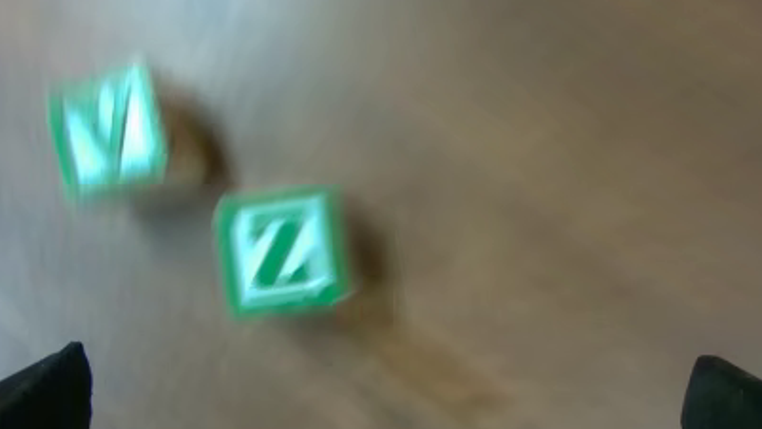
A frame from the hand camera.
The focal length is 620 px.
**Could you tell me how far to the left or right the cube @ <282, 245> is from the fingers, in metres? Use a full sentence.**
The arm's lateral step to align the jaws with the cube @ <282, 245> is 0.026 metres to the left.

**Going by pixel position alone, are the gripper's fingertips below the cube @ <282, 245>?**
Yes.

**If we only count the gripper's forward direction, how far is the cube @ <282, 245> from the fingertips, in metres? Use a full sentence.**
To be level with the cube @ <282, 245>, the gripper must still advance 0.058 metres.

